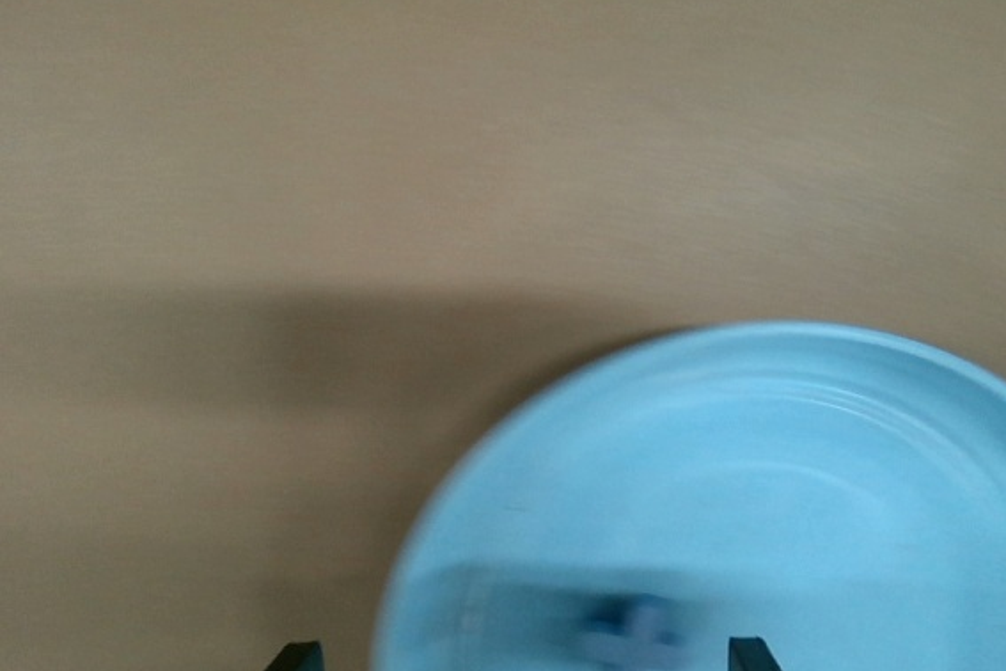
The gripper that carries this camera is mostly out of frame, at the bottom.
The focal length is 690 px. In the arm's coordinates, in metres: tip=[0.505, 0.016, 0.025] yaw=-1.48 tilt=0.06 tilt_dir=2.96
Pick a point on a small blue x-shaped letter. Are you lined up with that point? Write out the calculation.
Small blue x-shaped letter: pixel (630, 634)
Going straight down, the gripper lands at: (533, 604)
Gap right in the image ≈ 0.027 m
Gap up in the image ≈ -0.009 m
Image right, in the arm's axes = (cos(yaw), sin(yaw)) = (cos(-1.48), sin(-1.48)) = (0.091, -0.996)
Image up, in the arm's axes = (-sin(yaw), cos(yaw)) = (0.996, 0.091)
Move = gap right * image right + gap up * image up = 0.027 * (0.091, -0.996) + (-0.009) * (0.996, 0.091) = (-0.007, -0.028) m
Target = tip + move = (0.505, 0.016) + (-0.007, -0.028) = (0.498, -0.012) m
Distance to move = sqrt((-0.007)^2 + (-0.028)^2) = 0.029 m
Lined up (within 0.02 m)? 0.029 >= 0.02, so no
